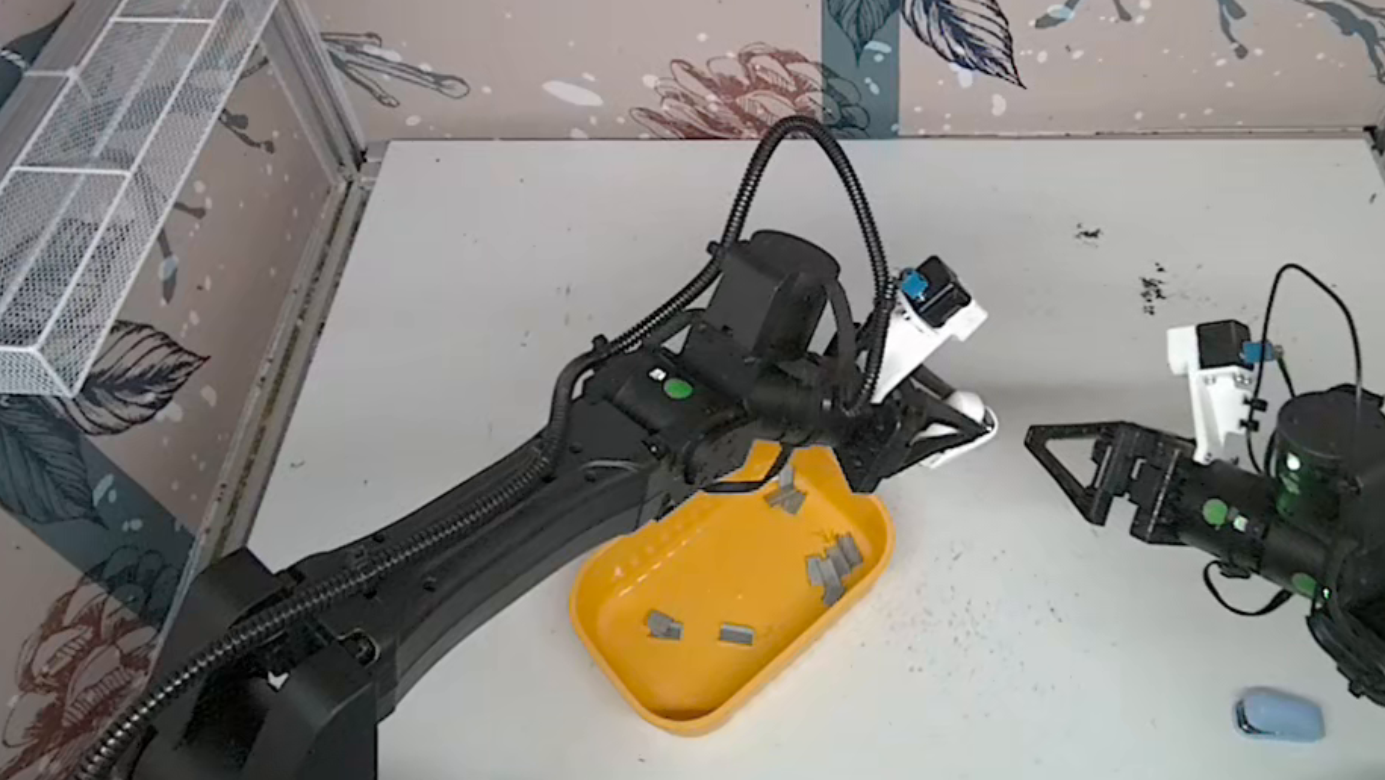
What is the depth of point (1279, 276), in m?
0.647
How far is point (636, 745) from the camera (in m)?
0.847
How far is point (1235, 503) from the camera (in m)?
0.660
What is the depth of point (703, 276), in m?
0.638
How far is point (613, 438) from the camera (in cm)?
56.5
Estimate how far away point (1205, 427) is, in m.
0.688
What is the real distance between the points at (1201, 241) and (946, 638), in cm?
50.5
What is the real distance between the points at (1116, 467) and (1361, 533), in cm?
13.8
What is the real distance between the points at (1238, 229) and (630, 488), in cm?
81.3
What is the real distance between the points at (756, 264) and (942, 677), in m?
0.430
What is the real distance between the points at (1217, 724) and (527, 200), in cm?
83.2
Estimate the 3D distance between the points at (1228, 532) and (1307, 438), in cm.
9.4
